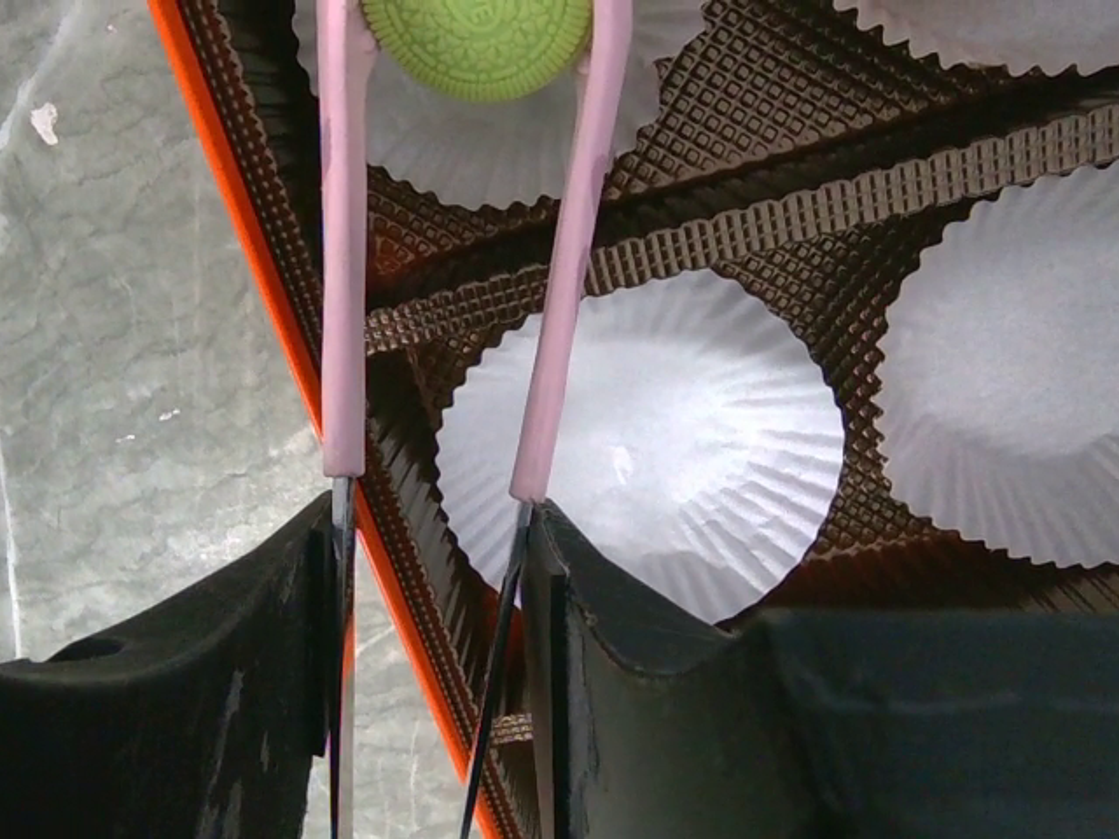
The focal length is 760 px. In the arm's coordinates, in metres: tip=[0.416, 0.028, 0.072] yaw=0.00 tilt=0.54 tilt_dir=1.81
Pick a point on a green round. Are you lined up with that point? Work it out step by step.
Green round: at (483, 51)
Spot straight below the gripper: (466, 441)
Offset right in the image ~ 0.008 m
Offset up in the image ~ 0.083 m
Image right, in the arm's axes = (cos(yaw), sin(yaw)) = (cos(0.00), sin(0.00)) = (1.000, 0.000)
Image up, in the arm's axes = (-sin(yaw), cos(yaw)) = (0.000, 1.000)
Move = offset right * image right + offset up * image up = 0.008 * (1.000, 0.000) + 0.083 * (0.000, 1.000) = (0.008, 0.083) m
New position = tip + move = (0.416, 0.028) + (0.008, 0.083) = (0.424, 0.111) m
Length of the move = sqrt(0.008**2 + 0.083**2) = 0.083 m
Lined up (within 0.02 m)? 0.083 >= 0.02, so no
